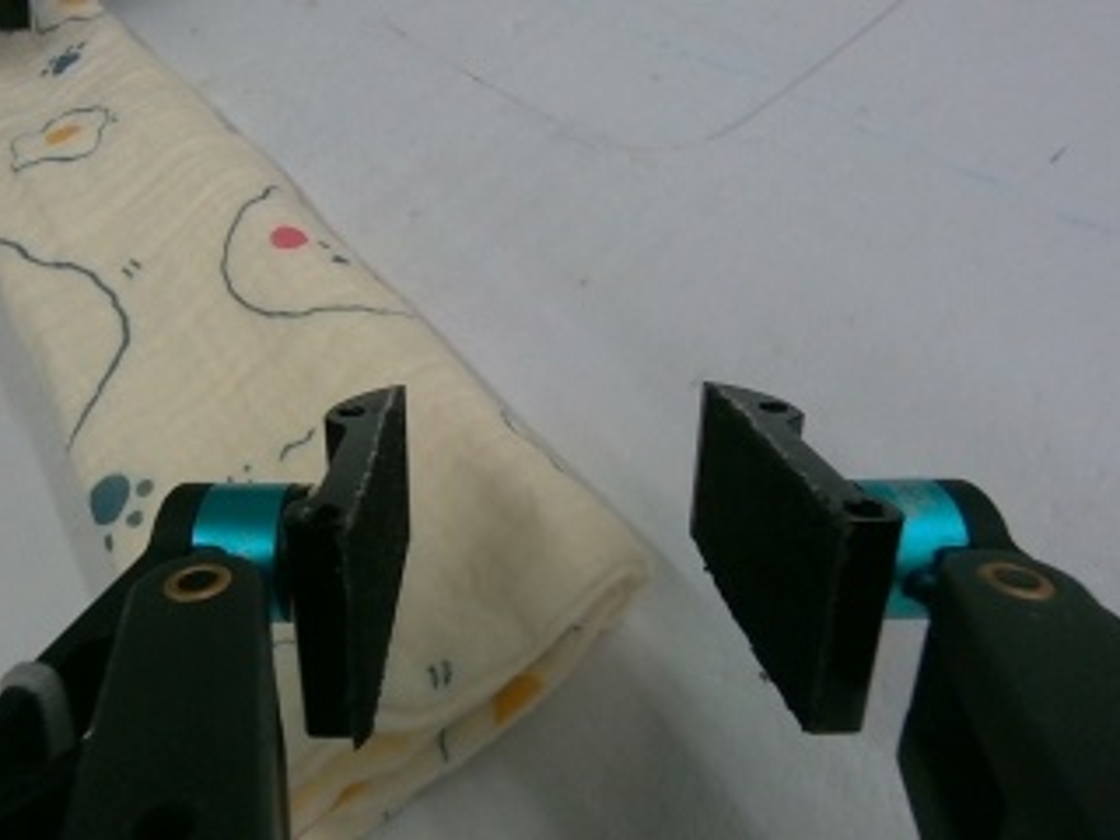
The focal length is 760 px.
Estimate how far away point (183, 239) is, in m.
0.190
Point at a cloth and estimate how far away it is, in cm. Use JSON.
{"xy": [204, 320], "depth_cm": 17.1}
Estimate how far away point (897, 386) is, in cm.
13.0
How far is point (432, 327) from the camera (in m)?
0.164
